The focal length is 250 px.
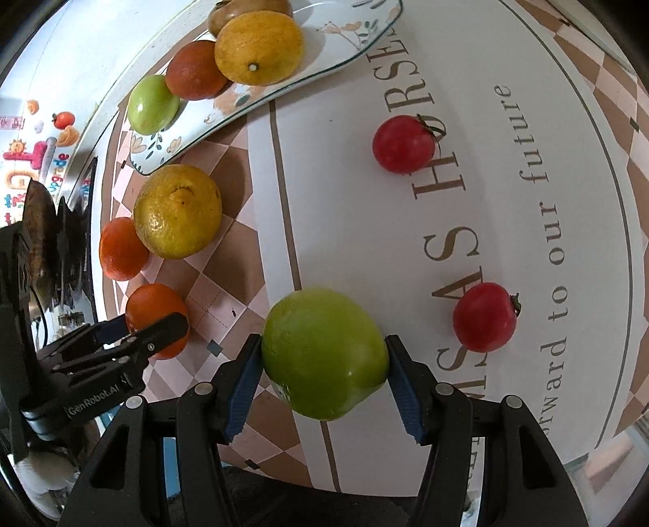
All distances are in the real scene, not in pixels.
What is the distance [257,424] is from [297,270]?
0.13 m

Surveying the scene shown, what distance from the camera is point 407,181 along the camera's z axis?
0.12m

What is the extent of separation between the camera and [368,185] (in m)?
0.13

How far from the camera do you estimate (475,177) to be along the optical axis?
0.343 feet

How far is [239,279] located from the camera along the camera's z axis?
0.16 meters

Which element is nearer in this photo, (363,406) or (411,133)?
(411,133)

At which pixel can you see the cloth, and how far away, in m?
(345, 194), 0.132 m

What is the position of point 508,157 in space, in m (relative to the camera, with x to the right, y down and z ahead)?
(0.099, -0.063, 0.095)

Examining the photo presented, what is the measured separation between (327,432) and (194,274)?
0.15m

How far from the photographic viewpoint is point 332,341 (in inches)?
3.62

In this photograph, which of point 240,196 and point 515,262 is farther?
point 240,196

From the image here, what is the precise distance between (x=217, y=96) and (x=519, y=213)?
23.0 cm

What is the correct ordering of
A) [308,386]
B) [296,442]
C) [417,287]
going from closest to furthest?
[308,386] < [417,287] < [296,442]

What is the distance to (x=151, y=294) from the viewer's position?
0.513ft

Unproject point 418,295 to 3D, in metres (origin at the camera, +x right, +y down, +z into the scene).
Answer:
(0.048, 0.010, 0.121)

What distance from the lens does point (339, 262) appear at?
5.34 inches

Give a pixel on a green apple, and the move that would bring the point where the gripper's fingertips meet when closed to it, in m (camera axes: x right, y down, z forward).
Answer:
(323, 357), offset (-0.001, -0.006, -0.039)

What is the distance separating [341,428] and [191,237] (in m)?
0.15

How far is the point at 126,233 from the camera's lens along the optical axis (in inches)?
6.88
